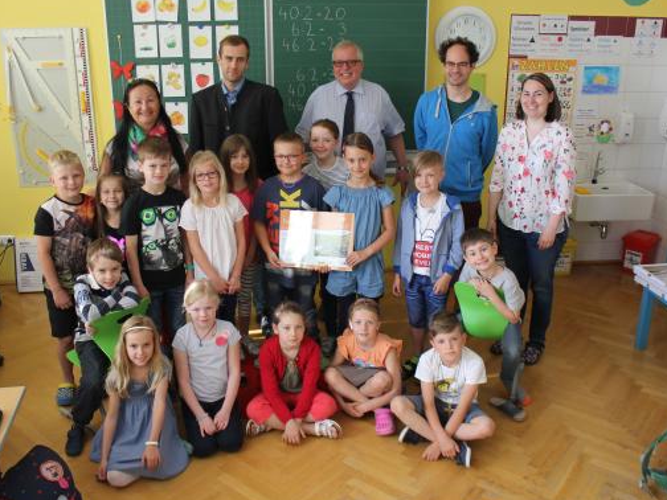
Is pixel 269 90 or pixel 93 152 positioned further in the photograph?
pixel 93 152

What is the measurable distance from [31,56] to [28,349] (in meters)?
2.08

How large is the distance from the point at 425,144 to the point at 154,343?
2053 mm

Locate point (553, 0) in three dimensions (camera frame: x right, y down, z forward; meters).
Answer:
(1.64, -1.86, 5.13)

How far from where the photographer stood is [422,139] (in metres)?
4.23

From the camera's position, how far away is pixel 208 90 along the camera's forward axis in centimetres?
405

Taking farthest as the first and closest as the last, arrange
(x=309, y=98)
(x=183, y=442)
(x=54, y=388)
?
1. (x=309, y=98)
2. (x=54, y=388)
3. (x=183, y=442)

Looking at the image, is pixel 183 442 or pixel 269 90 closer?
pixel 183 442

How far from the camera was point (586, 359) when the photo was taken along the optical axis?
13.8ft

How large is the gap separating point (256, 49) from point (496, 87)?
1.85 meters

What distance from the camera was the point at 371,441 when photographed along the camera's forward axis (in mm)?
3402

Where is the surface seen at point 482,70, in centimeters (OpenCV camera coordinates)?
(112, -135, 520)

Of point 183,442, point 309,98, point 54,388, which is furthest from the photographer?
point 309,98

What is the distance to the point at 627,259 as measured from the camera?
5632 mm

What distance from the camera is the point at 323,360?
393 cm

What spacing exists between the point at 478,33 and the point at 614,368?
8.51 ft

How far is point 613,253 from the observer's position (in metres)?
5.83

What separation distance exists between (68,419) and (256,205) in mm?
1496

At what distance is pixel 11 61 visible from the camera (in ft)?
15.9

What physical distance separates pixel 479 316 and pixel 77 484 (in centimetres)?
206

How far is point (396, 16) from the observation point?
4863 millimetres

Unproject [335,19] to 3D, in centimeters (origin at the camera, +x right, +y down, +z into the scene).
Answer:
(1, -162, 482)

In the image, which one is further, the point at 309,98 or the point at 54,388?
the point at 309,98
